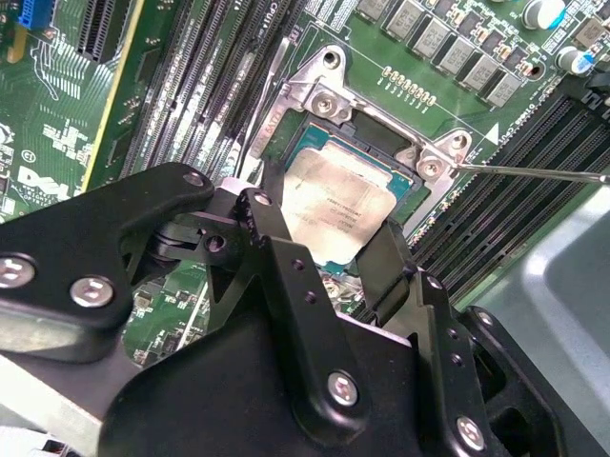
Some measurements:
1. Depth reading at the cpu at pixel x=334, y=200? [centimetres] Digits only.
14.7
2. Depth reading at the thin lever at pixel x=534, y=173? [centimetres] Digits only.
11.8
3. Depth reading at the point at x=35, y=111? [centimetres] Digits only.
13.6
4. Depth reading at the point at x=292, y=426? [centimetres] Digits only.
6.1
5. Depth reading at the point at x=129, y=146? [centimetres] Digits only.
13.7
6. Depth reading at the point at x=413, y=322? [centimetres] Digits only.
10.5
